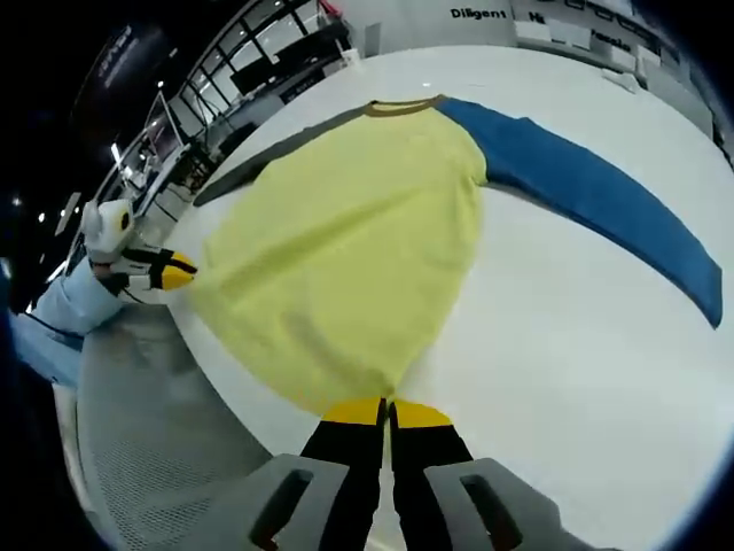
depth of the spot at pixel (243, 114) ... 168 centimetres
depth of the spot at pixel (457, 303) ... 15 centimetres
the spot at pixel (358, 325) depth value ... 16 centimetres
the spot at pixel (444, 94) or the spot at pixel (517, 170) nearer camera ... the spot at pixel (517, 170)
the spot at pixel (325, 121) z-depth ... 36 centimetres
the spot at pixel (541, 396) depth estimate ... 10 centimetres
3D distance between the spot at pixel (444, 94) and the spot at pixel (358, 325) ... 38 centimetres
